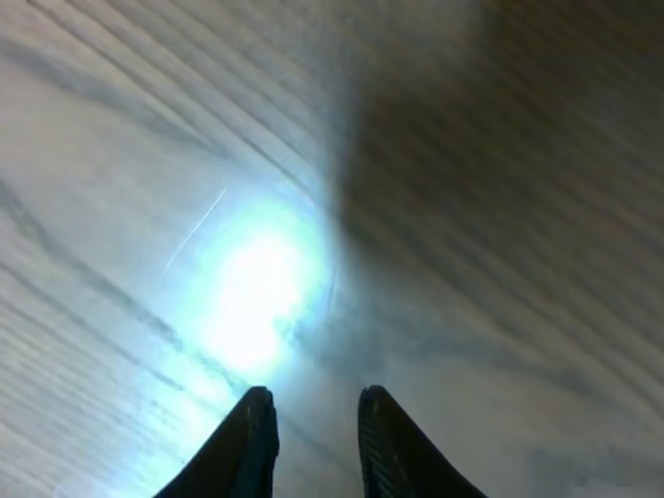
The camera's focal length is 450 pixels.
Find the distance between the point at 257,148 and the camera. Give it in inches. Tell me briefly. 5.6 in from the camera.
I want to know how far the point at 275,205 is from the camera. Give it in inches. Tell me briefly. 5.8 in, roughly.
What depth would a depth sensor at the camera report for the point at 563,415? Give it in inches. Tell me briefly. Close to 6.2 in.
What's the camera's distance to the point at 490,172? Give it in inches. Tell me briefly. Depth: 5.5 in.
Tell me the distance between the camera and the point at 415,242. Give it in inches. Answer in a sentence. It's roughly 5.7 in from the lens.
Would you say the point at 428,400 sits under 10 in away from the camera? Yes
